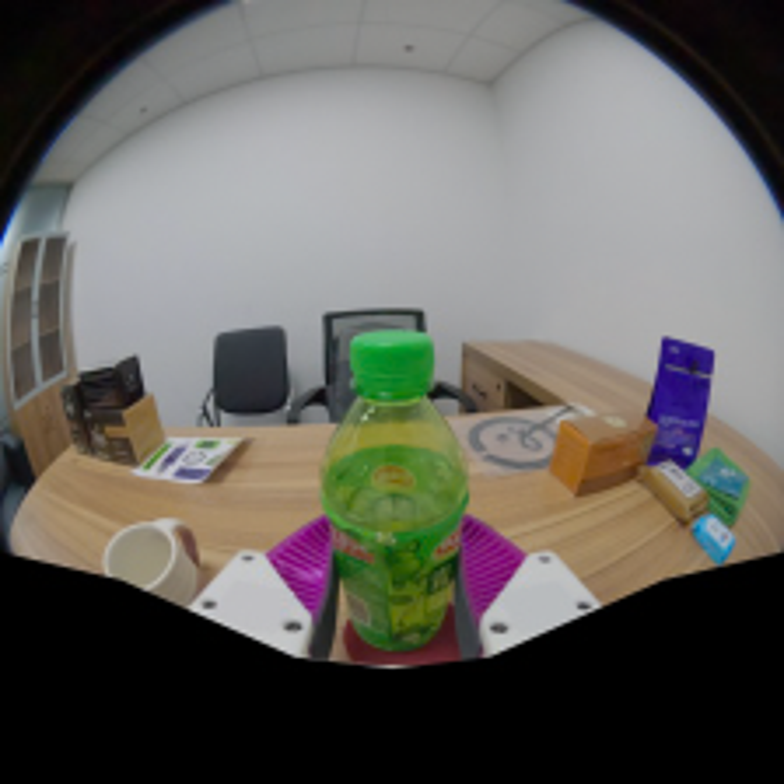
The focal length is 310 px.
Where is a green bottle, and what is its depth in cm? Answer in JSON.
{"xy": [393, 470], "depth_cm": 8.9}
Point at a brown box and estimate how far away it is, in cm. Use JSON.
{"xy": [607, 449], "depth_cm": 28.0}
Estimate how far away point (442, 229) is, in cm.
140.1
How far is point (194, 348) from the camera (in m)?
1.41
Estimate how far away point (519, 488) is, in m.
0.33
